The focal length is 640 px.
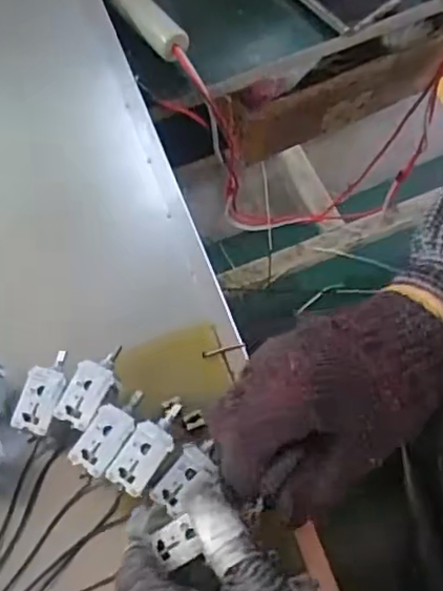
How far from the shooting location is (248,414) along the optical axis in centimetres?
32.9

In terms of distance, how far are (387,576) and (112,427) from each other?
0.217m

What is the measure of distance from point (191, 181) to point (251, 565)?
3.223ft

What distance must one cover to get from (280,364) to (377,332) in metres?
0.058

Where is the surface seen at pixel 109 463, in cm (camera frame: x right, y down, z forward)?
(-6.3, 9.5, 35.8)

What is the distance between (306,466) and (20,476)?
0.202 meters

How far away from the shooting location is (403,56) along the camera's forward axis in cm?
71.0

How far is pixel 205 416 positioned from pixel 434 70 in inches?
20.72

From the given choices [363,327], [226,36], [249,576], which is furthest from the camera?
[226,36]

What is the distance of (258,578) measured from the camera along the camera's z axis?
30.1 centimetres

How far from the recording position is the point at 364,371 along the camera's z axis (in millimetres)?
323

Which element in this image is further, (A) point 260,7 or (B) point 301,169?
(B) point 301,169

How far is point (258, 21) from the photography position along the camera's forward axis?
66.8 centimetres

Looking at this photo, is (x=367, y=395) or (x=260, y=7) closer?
(x=367, y=395)

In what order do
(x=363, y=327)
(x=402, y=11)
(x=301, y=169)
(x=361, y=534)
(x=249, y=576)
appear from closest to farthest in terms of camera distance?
(x=249, y=576), (x=363, y=327), (x=361, y=534), (x=402, y=11), (x=301, y=169)

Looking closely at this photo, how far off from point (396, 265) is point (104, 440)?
0.975 metres

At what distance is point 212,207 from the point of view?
51.57 inches

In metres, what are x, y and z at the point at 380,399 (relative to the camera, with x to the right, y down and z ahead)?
(0.081, 0.053, 0.324)

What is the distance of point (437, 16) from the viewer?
66.8 centimetres

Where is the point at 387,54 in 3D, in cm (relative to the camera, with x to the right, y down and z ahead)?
(17.7, -25.6, 69.8)

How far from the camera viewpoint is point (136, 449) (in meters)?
0.356

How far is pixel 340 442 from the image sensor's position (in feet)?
1.068

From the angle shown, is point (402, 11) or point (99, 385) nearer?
point (99, 385)
